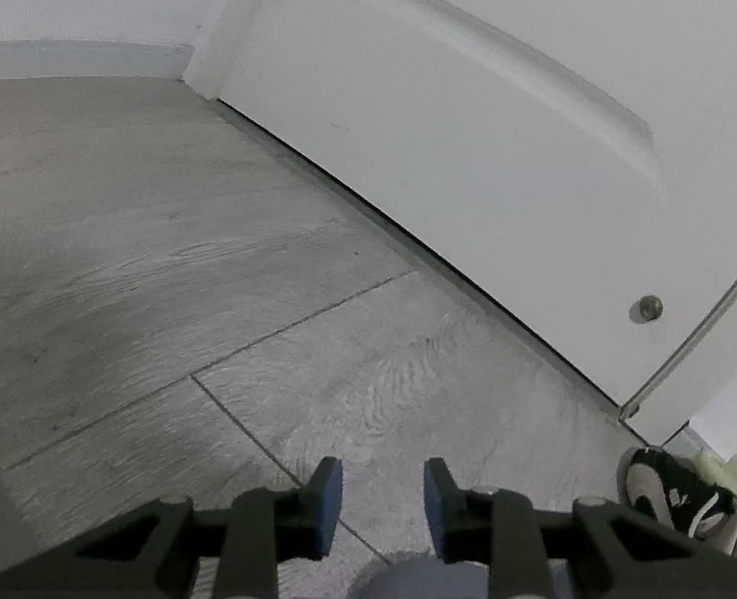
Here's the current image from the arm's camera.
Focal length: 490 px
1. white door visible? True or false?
true
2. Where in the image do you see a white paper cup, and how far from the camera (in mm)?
This image doesn't seem to have a white paper cup in it.
